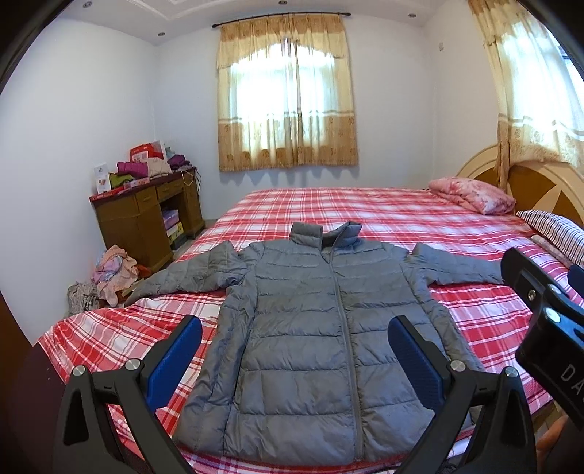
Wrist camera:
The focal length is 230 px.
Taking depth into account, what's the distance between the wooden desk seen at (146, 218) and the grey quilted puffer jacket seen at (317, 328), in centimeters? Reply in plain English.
approx 160.8 cm
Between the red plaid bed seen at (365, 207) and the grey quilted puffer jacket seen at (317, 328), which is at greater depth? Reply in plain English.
The red plaid bed, by depth.
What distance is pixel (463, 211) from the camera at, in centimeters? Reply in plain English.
Its depth is about 97.5 cm.
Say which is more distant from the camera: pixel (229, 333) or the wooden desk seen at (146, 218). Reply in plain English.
That's the wooden desk seen at (146, 218).
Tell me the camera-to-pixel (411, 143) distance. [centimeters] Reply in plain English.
I'd estimate 198.9 cm.
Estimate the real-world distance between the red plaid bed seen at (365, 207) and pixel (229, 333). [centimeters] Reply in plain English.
Roughly 90.0 cm.
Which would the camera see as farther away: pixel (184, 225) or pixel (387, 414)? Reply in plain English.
Pixel (184, 225), by depth.
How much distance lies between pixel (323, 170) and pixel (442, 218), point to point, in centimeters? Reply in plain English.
I'd say 154.3 cm.
